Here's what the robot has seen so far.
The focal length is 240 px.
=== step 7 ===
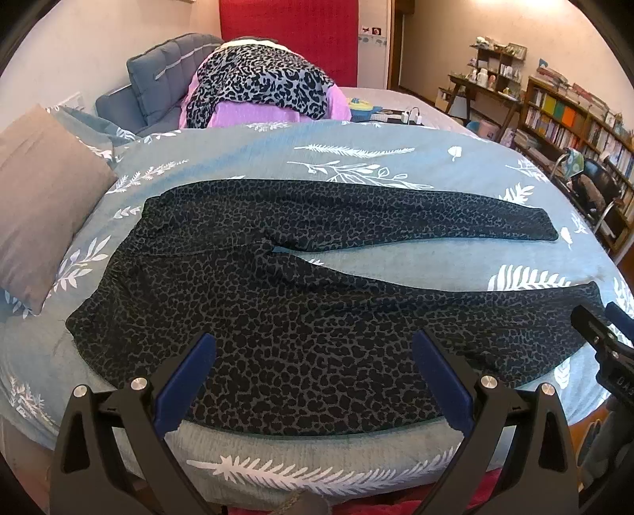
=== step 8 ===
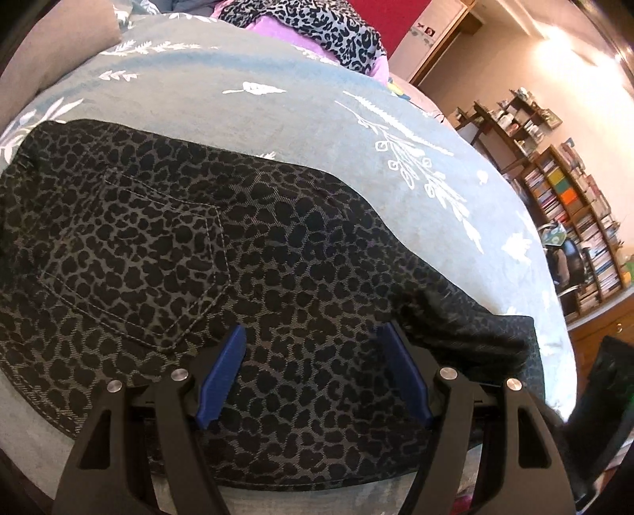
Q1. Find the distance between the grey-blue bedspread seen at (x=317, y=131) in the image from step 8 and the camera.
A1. 30.0 cm

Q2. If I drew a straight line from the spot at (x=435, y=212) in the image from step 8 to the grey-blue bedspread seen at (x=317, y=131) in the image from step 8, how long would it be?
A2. 21.9 cm

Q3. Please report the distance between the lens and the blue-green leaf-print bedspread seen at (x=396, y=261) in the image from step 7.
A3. 31.5 cm

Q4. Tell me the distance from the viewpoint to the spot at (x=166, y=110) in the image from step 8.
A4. 20.0 cm

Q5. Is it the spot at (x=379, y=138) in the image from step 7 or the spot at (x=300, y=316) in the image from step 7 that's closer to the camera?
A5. the spot at (x=300, y=316) in the image from step 7

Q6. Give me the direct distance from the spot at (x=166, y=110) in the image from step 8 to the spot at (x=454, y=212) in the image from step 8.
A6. 47.3 cm

